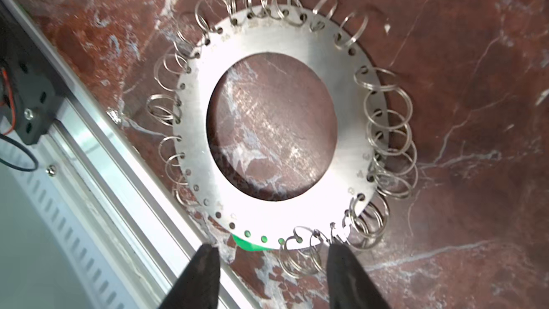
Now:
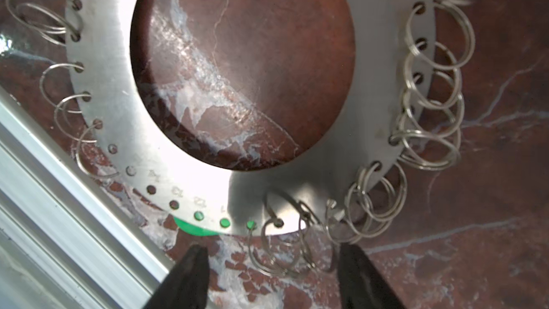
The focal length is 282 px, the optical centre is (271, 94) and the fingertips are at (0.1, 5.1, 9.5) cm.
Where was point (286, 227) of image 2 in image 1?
[304, 242]
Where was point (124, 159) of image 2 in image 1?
[202, 194]
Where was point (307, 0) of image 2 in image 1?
[305, 90]
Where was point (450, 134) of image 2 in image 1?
[406, 172]
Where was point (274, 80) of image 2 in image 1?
[289, 141]
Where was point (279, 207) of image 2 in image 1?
[297, 227]
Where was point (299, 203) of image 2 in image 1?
[311, 224]
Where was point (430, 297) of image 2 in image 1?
out of view
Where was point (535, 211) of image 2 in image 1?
[498, 235]
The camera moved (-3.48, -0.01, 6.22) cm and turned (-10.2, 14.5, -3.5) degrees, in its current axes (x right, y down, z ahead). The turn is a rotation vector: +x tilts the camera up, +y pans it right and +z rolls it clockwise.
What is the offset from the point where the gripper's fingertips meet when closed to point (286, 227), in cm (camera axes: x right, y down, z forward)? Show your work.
In image 1: (304, 242)
Lens distortion: small
Without the rotation = (304, 242) rotated by (10.2, -14.5, 3.5) degrees = (225, 183)
Shift in x = 225 - 286 = -61 px
Pixels from centre = 225 - 271 = -46 px
Depth = (focal length × move right - pixels from centre × move ahead) / shift = (282 × (-3.48) - (-46) × 6.22) / (-61) = (-981.36 - (-286.12)) / (-61) = -695.24 / (-61) = 11.4 cm
Right of the camera ≈ 0.6 cm
Down from the camera ≈ 5.0 cm
Offset = (right, down, depth) - fingertips = (0.6, 5.0, 11.4) - (0.1, 5.1, 9.5) = (0.5, -0.1, 1.9) cm
Is that point where the fingertips would close? no
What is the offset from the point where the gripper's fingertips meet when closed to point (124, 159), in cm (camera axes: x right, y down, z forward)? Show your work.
In image 1: (202, 194)
Lens distortion: small, but non-square pixels can throw off triangulation
Estimated depth ≈ 12.1 cm
Right of the camera ≈ -6.3 cm
Down from the camera ≈ 2.6 cm
Offset = (right, down, depth) - fingertips = (-6.3, 2.6, 12.1) - (0.1, 5.1, 9.5) = (-6.4, -2.5, 2.6) cm
Is that point where the fingertips would close? no
